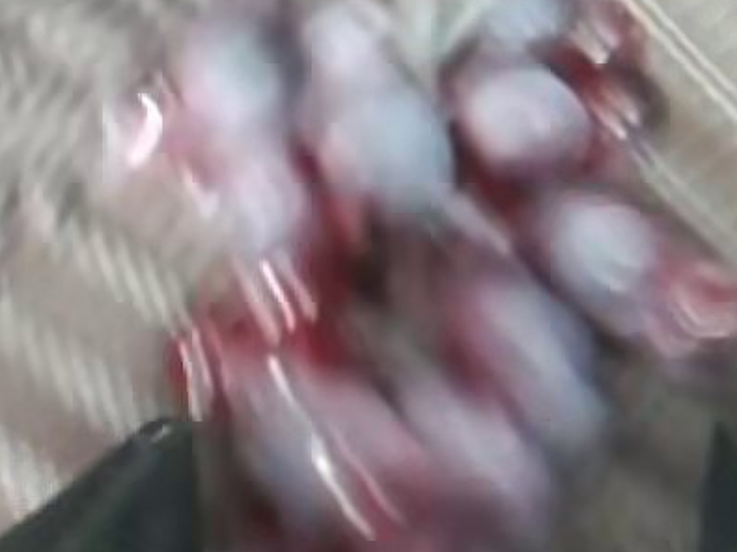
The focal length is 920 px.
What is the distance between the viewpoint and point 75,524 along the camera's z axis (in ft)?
0.308

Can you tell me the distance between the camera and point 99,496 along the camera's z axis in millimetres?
99

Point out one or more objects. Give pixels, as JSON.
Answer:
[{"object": "grape", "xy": [528, 355]}]

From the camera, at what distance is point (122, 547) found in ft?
0.321

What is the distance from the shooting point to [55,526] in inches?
3.69
